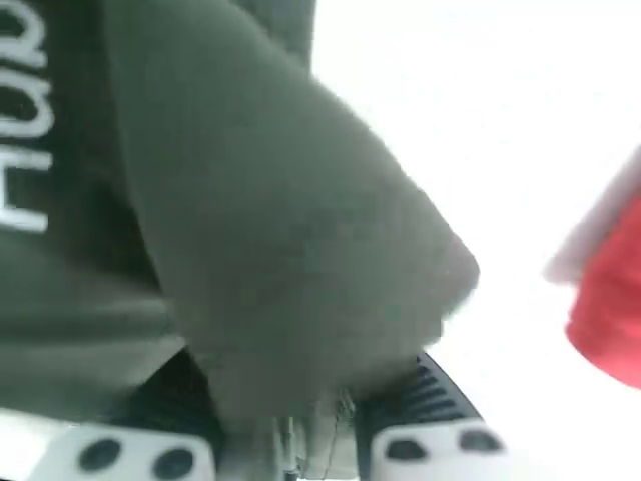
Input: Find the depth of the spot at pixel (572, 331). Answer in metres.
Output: 0.119
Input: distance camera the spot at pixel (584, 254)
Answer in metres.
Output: 0.112
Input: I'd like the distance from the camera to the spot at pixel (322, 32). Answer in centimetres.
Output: 8.2
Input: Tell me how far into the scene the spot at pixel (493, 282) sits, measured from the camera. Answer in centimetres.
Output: 12.1
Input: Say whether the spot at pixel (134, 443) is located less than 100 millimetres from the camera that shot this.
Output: yes
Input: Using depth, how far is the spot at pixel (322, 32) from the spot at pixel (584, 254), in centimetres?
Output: 8.2
